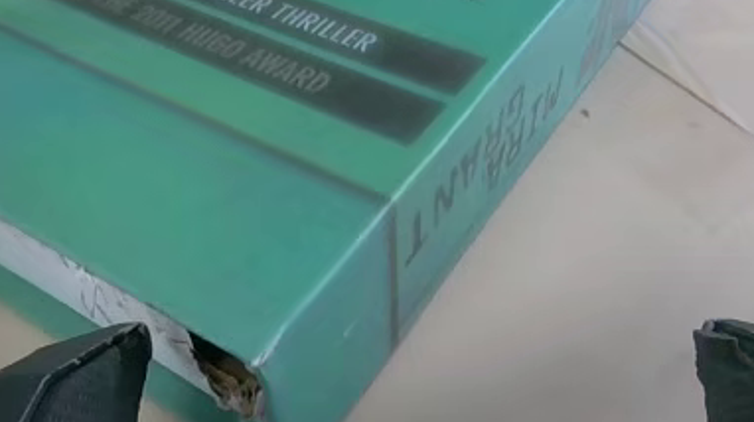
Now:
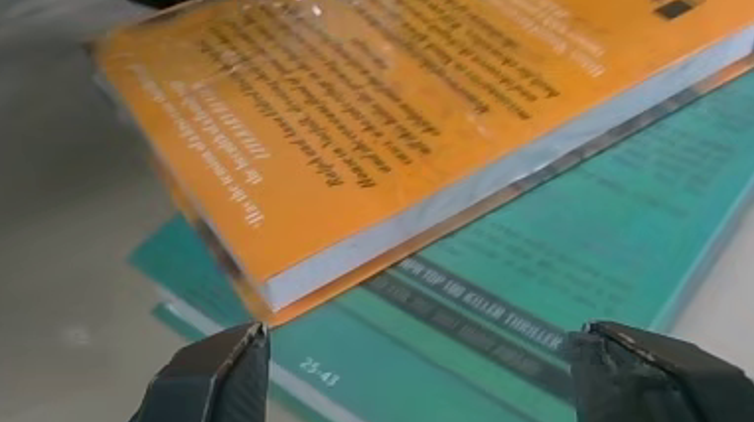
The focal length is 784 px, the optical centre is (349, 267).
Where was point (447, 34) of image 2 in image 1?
out of view
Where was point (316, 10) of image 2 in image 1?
out of view
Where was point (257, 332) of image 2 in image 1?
on the gripper
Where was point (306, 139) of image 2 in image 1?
out of view
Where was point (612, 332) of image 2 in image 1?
on the gripper
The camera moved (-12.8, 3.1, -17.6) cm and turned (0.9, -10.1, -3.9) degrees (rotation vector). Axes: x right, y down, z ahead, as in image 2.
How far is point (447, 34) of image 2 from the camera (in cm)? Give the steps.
In image 1: out of view, so can't triangulate
Estimated depth ~ 30.1 cm
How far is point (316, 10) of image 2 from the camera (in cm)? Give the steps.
In image 1: out of view, so can't triangulate
Estimated depth ~ 32.1 cm
